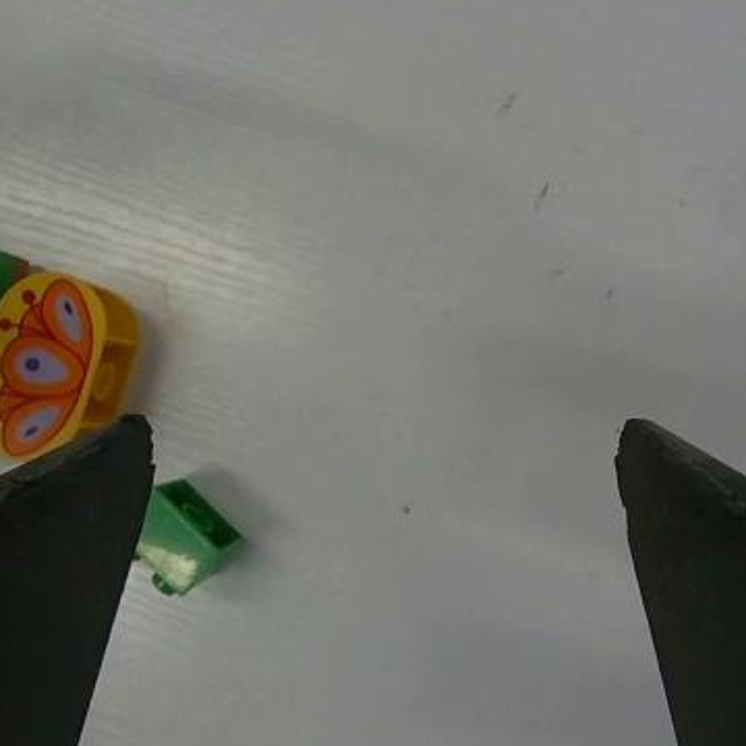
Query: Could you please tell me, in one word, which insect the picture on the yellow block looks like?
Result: Butterfly
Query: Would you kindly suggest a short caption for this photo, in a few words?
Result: Toy bricks on a pale surface
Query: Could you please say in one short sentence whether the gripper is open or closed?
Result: The gripper is open.
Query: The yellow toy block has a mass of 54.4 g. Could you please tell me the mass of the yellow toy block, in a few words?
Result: 54.4 g
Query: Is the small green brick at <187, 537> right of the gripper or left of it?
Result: left
